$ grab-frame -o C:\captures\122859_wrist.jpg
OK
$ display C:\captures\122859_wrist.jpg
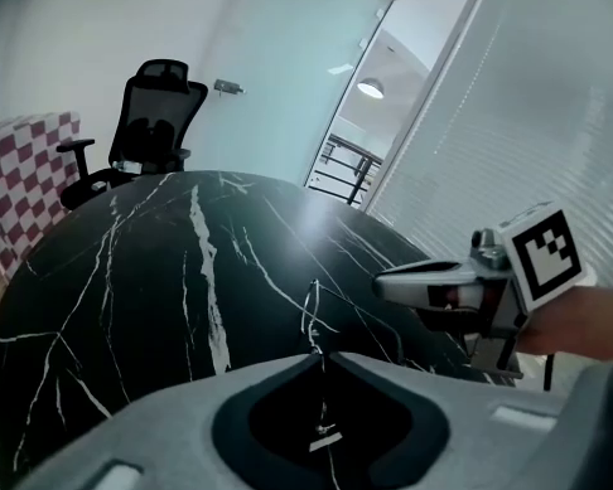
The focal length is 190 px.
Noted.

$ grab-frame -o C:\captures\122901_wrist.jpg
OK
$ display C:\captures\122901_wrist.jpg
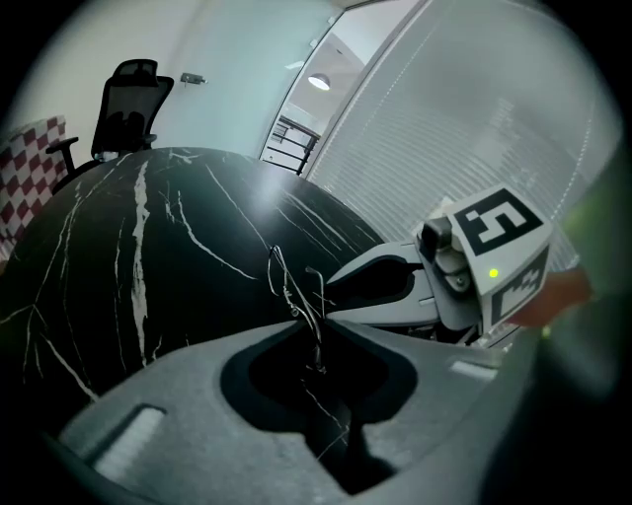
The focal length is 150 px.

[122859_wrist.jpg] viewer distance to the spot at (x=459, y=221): 49.8 cm
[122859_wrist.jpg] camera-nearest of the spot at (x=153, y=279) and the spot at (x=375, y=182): The spot at (x=153, y=279)
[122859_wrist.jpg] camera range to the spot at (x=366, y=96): 213.9 cm
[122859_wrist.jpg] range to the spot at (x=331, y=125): 150.9 cm
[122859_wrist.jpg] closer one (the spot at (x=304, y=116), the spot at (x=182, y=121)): The spot at (x=182, y=121)
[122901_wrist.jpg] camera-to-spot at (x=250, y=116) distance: 105.1 cm
